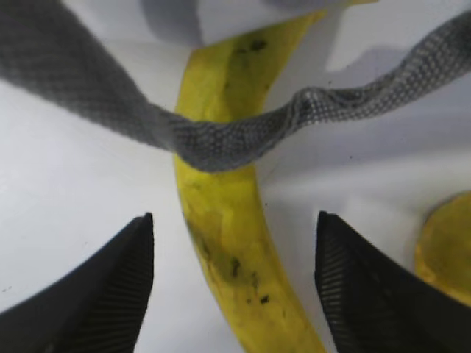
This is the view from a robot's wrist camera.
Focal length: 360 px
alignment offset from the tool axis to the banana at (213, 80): left: 0.007 metres, up: 0.044 metres
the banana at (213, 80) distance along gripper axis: 0.043 metres
